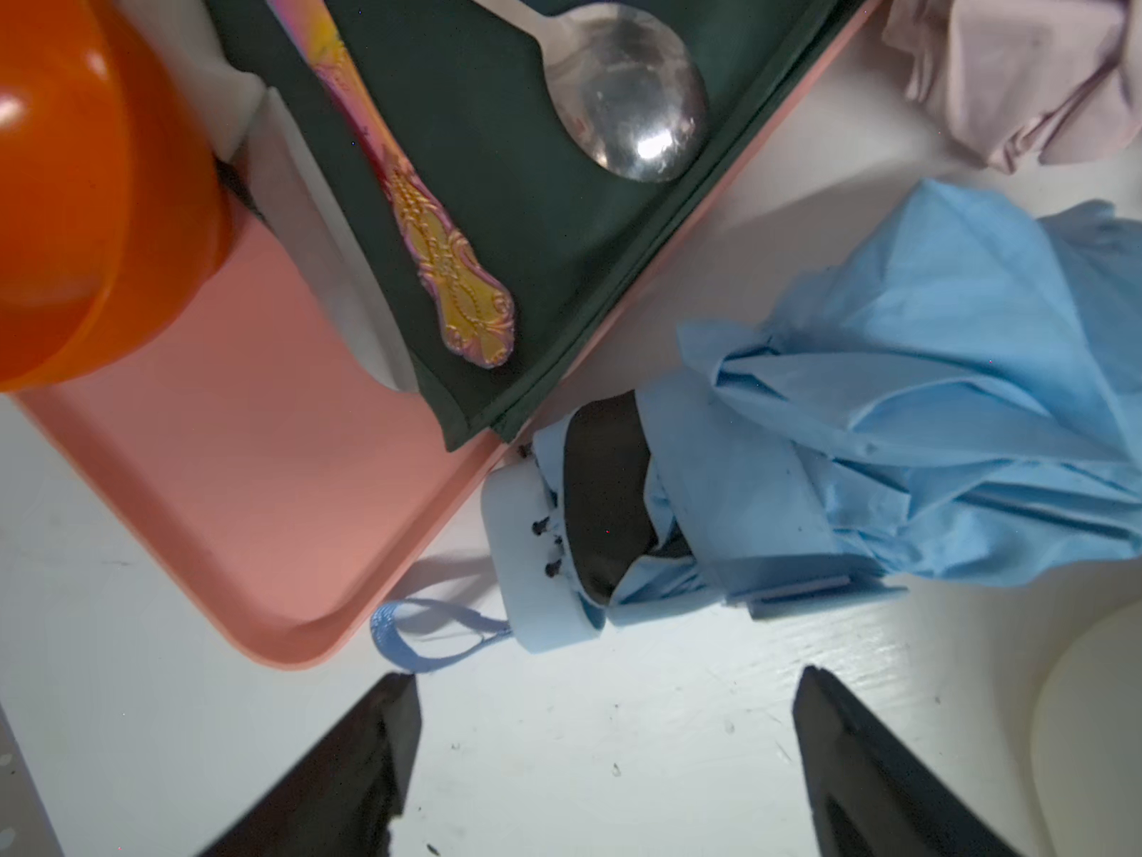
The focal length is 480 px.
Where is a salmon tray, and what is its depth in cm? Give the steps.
Pixel: (225, 482)
Edges: (149, 550), (346, 347)
Apparent size = √((346 - 149)² + (550 - 347)²) = 283 px
Actual size ≈ 10.9 cm
Distance from the camera = focal length · actual size / apparent size = 480 · 10.9 / 283 = 18.5 cm
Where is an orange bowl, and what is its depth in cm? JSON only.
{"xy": [41, 185], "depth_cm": 14.9}
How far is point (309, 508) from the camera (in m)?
0.181
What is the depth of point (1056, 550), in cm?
8.7
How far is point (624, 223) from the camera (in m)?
0.145
